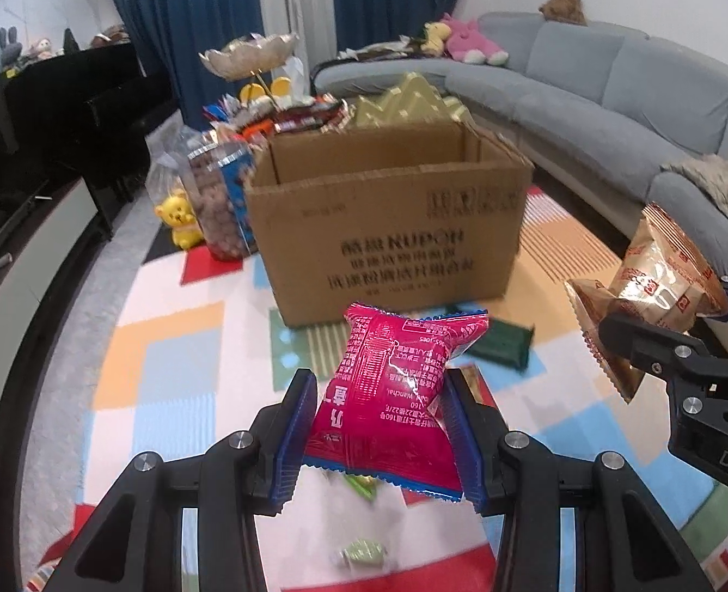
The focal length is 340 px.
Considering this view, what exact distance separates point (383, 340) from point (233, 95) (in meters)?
2.697

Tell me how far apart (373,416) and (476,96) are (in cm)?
171.7

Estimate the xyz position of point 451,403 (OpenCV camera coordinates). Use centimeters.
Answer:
(2.7, 3.3, 9.6)

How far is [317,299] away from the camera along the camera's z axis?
1.000ft

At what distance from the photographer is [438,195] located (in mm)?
243

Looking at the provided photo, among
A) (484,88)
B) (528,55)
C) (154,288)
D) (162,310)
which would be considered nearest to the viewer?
(162,310)

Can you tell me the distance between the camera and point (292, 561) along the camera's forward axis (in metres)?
0.180

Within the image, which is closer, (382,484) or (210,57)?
(382,484)

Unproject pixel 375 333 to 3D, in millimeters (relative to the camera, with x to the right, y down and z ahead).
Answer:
(4, 12, 111)

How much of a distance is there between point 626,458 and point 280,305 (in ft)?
1.135

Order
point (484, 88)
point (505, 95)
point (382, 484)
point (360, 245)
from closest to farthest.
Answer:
point (382, 484), point (360, 245), point (505, 95), point (484, 88)

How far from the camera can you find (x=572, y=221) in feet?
1.438

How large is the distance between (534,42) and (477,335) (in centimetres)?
234.3

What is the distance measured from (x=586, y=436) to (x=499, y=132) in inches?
59.22

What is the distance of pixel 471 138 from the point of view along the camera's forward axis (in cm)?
33.6

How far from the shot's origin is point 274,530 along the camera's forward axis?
0.198 m

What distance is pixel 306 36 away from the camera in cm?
195.6

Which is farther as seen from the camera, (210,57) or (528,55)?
(528,55)

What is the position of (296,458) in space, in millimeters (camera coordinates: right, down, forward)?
(-19, 46, 85)

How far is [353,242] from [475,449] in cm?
21.2

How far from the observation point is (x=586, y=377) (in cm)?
25.9

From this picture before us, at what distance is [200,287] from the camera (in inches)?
15.73

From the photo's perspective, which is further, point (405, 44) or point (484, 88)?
point (405, 44)
